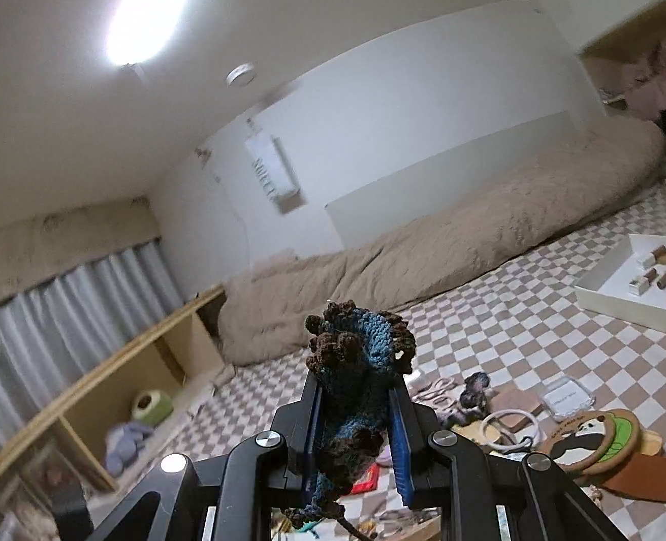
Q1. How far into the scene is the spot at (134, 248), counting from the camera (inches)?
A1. Approximately 51.6 inches.

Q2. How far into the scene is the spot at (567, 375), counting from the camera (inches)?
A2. Approximately 14.0 inches.

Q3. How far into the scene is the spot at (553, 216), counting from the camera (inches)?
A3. Approximately 29.7 inches.

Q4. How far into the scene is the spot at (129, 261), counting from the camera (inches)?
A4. Approximately 49.3 inches.

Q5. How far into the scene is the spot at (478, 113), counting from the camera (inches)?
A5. Approximately 41.4 inches.

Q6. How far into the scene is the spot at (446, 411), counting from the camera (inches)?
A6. Approximately 15.9 inches.

